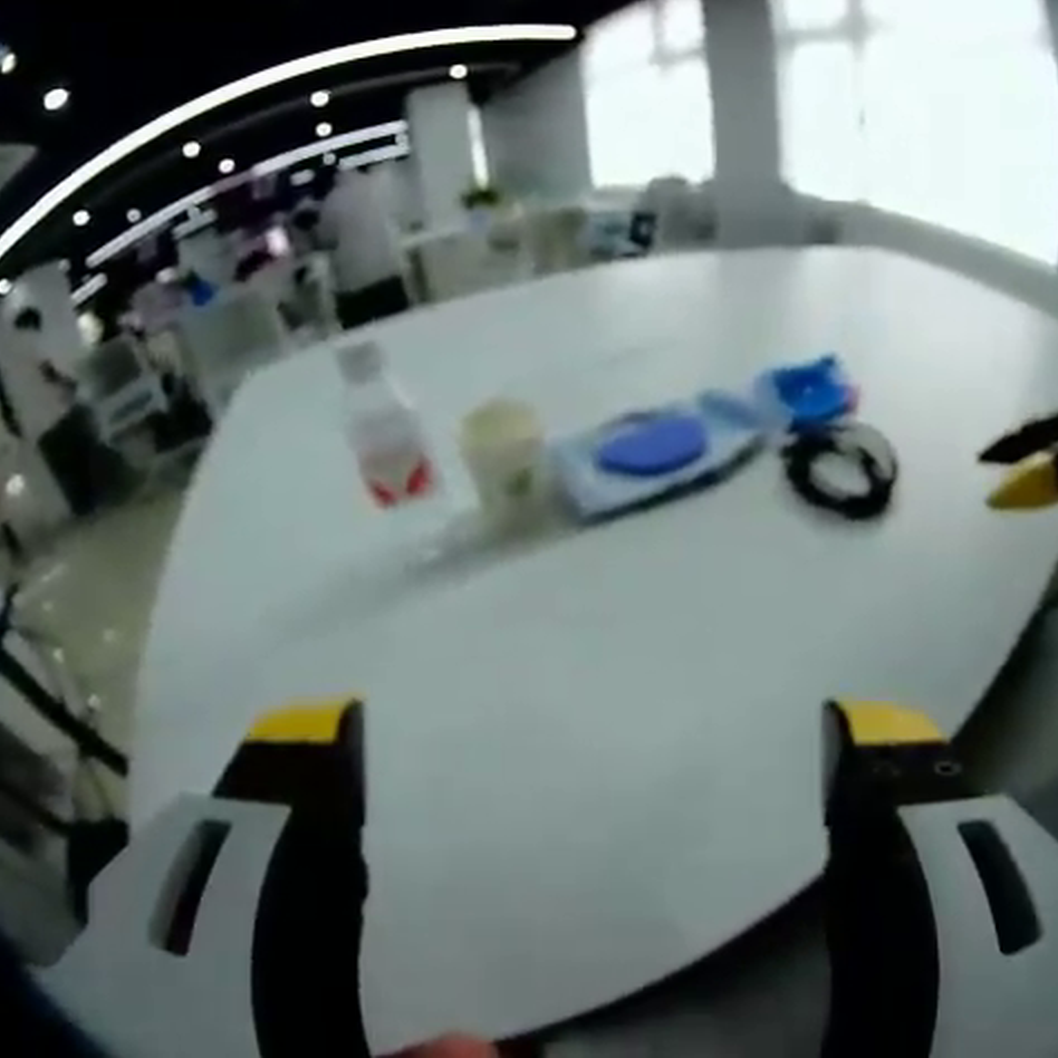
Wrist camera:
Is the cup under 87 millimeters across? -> yes
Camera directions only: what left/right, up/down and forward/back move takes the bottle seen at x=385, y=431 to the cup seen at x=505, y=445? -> 73 millimeters to the right, 5 millimeters down and 41 millimeters forward
